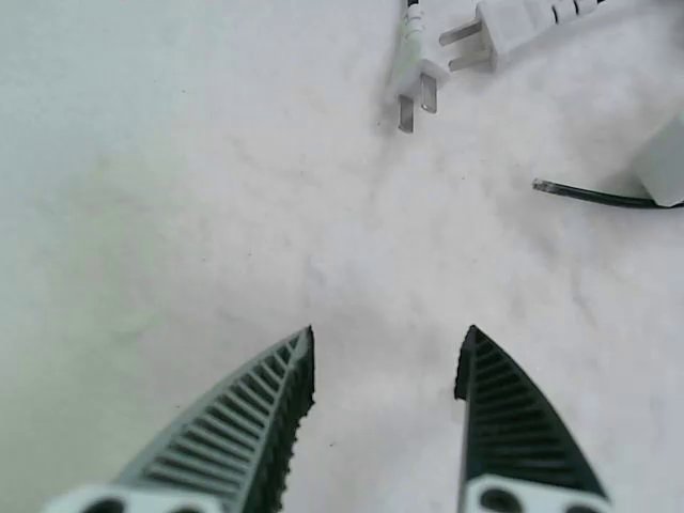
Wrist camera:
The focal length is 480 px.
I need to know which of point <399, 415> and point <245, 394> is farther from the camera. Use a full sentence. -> From the camera's viewpoint, the farther of point <399, 415> and point <245, 394> is point <399, 415>.
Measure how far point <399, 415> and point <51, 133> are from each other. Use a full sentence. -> Between point <399, 415> and point <51, 133>, the distance is 17.9 cm.
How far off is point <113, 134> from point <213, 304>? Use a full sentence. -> The distance from point <213, 304> to point <113, 134> is 8.3 cm.
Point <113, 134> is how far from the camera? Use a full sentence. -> The depth at point <113, 134> is 19.5 cm.
